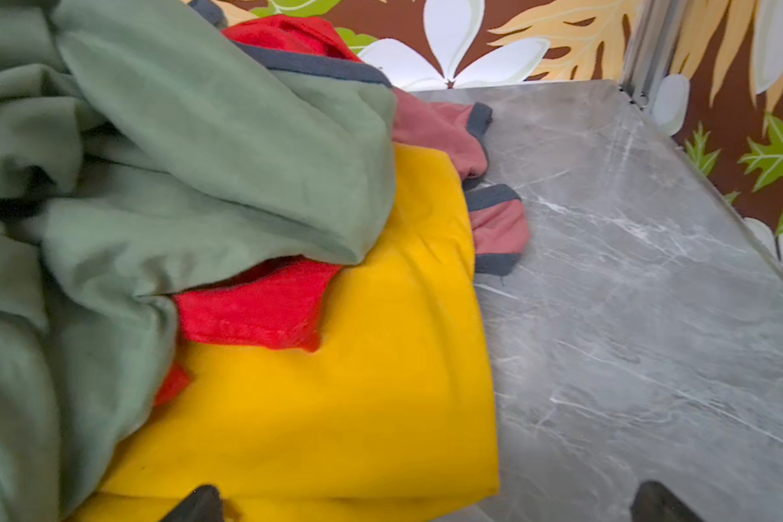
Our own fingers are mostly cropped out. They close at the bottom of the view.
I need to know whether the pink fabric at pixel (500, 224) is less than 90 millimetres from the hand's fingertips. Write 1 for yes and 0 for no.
0

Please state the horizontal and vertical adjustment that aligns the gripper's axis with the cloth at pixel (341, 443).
0.035 metres to the left and 0.067 metres down.

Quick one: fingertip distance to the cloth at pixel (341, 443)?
0.108 metres.

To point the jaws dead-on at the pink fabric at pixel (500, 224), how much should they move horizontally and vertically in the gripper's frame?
0.054 metres to the right and 0.024 metres down.

